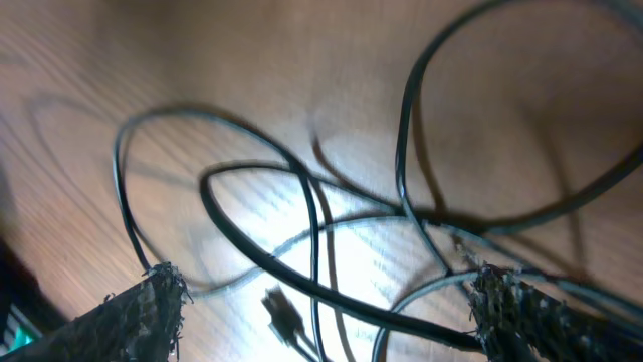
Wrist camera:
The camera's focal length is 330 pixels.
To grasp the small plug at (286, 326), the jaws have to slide left.
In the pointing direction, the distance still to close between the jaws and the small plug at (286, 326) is 8.2 centimeters.
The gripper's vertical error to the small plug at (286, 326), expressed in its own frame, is 10.5 centimeters down.
